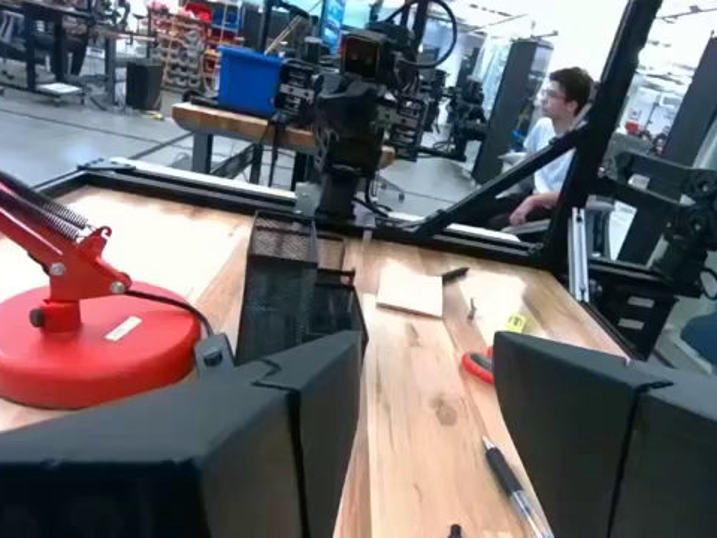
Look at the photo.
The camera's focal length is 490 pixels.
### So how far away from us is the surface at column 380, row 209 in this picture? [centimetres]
About 78.1 cm.

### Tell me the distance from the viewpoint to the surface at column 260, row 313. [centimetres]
40.0 cm.

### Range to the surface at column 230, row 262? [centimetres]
Somewhere near 58.3 cm.

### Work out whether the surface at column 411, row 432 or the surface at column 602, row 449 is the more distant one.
The surface at column 411, row 432 is further away.

